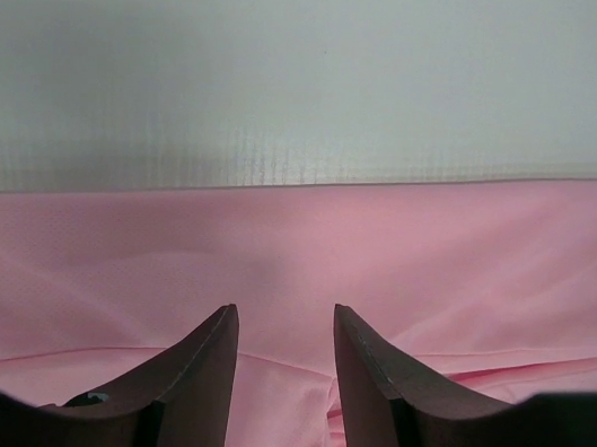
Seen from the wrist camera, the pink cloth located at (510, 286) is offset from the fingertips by 11.2cm to the right.
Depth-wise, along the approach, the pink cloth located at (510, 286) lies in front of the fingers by 4.9cm.
